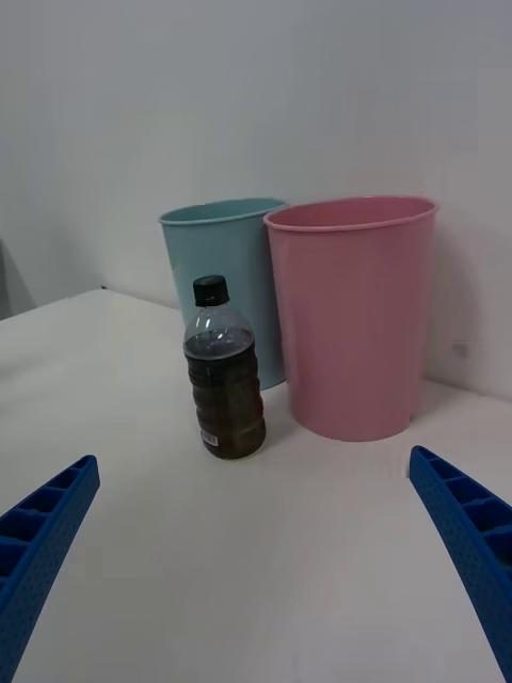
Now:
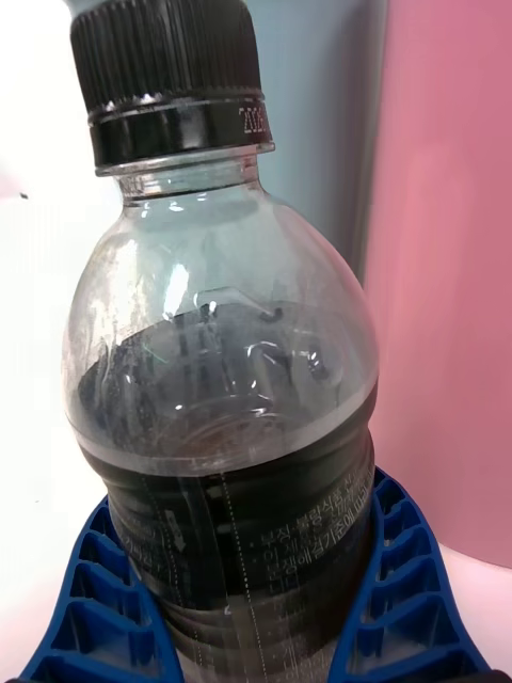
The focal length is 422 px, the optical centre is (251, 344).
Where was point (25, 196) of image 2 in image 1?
[103, 287]
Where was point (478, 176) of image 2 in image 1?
[288, 285]
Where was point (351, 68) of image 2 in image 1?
[265, 244]
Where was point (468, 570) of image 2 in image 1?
[326, 441]
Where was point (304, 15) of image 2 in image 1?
[244, 231]
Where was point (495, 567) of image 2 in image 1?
[338, 439]
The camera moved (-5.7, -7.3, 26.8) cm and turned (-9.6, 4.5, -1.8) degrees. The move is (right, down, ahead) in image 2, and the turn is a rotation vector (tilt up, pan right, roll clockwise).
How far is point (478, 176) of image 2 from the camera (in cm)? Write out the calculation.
Same point in image 1: (288, 285)
Lens distortion: small
Corrected for the turn = (288, 285) rotated by (9.6, -4.5, 1.8) degrees = (259, 212)
Disparity in x = 259 - 478 = -219 px
Pixels from centre = 259 - 251 = 8 px
Depth = (focal length × move right - pixels from centre × move ahead) / disparity = (422 × (-5.7) - 8 × 26.8) / (-219) = (-2405.4 - 214.4) / (-219) = -2619.8 / (-219) = 12.0 cm
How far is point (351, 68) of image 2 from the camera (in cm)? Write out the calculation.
Same point in image 1: (265, 244)
Lens distortion: small
Corrected for the turn = (265, 244) rotated by (9.6, -4.5, 1.8) degrees = (236, 165)
Disparity in x = 236 - 351 = -115 px
Pixels from centre = 236 - 251 = -15 px
Depth = (focal length × move right - pixels from centre × move ahead) / disparity = (422 × (-5.7) - (-15) × 26.8) / (-115) = (-2405.4 - (-402)) / (-115) = -2003.4 / (-115) = 17.4 cm
